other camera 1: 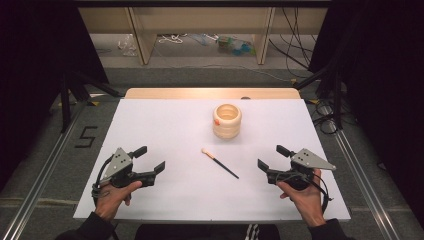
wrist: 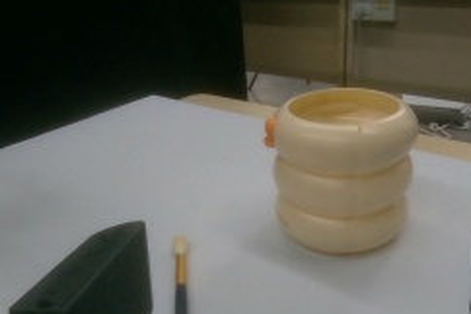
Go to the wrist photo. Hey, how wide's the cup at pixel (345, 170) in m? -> 0.095 meters
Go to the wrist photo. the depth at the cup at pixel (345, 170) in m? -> 0.270 meters
